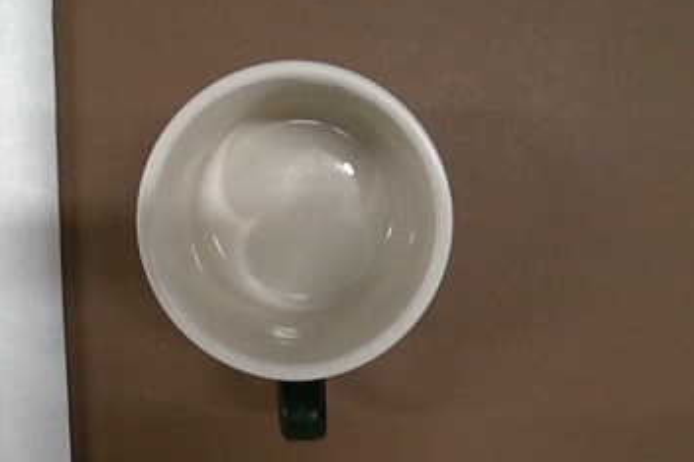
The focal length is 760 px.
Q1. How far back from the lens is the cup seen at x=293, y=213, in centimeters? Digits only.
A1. 30.9

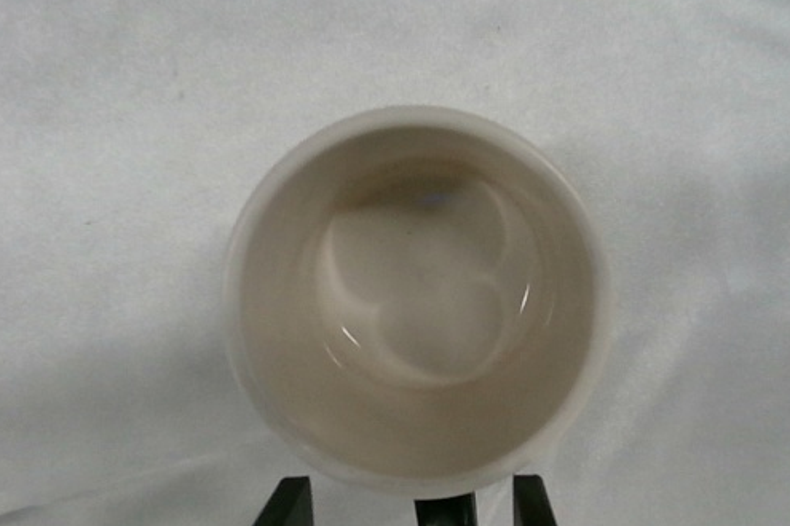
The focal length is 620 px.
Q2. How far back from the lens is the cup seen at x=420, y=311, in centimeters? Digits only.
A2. 22.2

